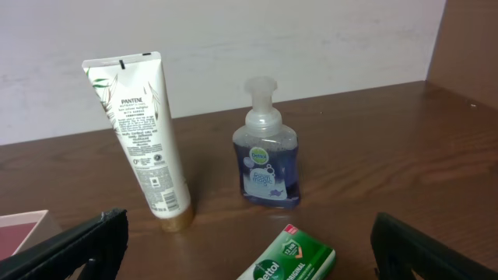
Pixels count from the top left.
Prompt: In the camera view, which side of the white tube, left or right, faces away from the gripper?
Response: Left

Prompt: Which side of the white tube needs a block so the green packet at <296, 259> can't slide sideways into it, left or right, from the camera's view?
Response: Right

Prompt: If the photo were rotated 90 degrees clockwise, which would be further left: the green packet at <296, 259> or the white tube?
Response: The green packet

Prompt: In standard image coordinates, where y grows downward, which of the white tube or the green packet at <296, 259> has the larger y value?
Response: The green packet

